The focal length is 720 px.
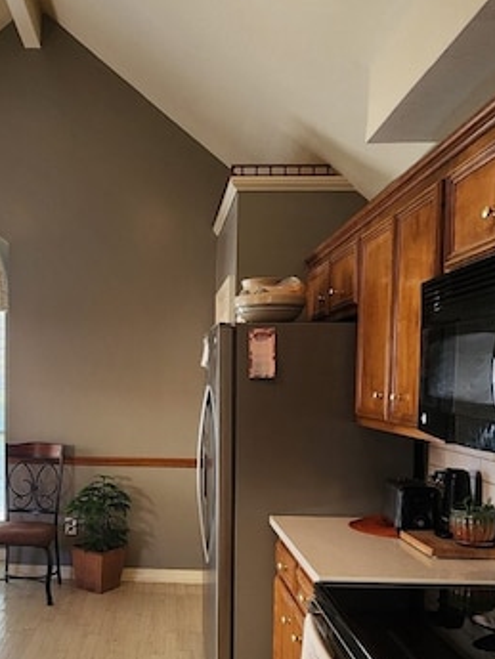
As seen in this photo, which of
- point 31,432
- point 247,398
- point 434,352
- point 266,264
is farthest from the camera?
point 31,432

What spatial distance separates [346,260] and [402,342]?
86cm

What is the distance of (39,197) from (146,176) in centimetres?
79

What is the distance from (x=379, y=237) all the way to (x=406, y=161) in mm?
581

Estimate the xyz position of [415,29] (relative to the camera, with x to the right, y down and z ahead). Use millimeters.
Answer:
(462, -857, 2360)

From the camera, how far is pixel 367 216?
298cm

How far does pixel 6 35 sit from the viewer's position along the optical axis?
16.8ft

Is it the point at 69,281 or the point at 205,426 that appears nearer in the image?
the point at 205,426

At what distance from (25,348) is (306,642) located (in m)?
3.76

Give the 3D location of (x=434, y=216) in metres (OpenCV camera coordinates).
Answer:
(0.52, -0.31, 2.31)

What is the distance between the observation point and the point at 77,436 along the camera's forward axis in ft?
16.9

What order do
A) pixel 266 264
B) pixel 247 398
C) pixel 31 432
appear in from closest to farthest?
1. pixel 247 398
2. pixel 266 264
3. pixel 31 432

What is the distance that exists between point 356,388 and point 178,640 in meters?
1.89

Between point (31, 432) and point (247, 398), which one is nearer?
point (247, 398)

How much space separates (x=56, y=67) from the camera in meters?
5.16

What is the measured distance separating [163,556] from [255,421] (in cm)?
245

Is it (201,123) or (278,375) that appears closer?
(278,375)

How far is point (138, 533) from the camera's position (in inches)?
198

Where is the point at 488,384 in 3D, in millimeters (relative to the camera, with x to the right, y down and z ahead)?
(543, 143, 1802)

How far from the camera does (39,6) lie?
16.3 feet

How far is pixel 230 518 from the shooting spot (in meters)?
3.01

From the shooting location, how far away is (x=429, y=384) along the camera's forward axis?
7.16ft

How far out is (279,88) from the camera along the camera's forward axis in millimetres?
3513
